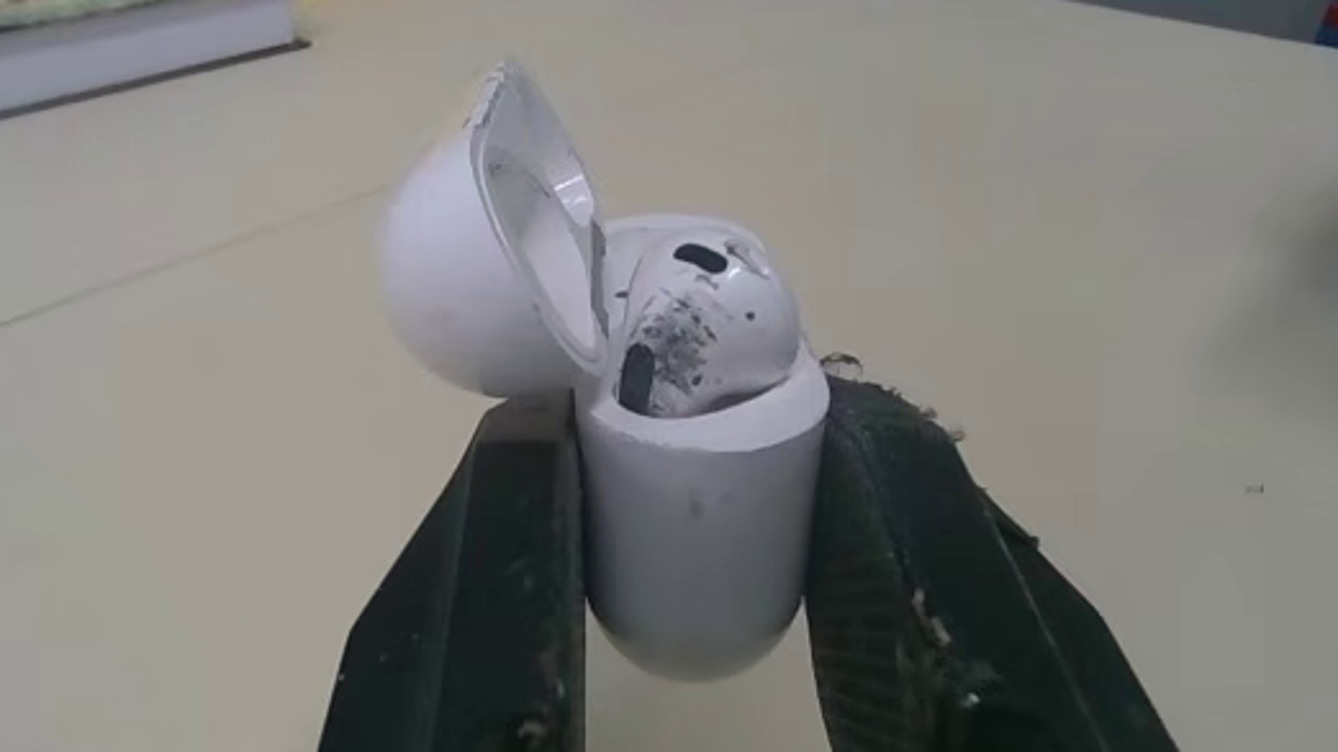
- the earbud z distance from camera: 8 cm
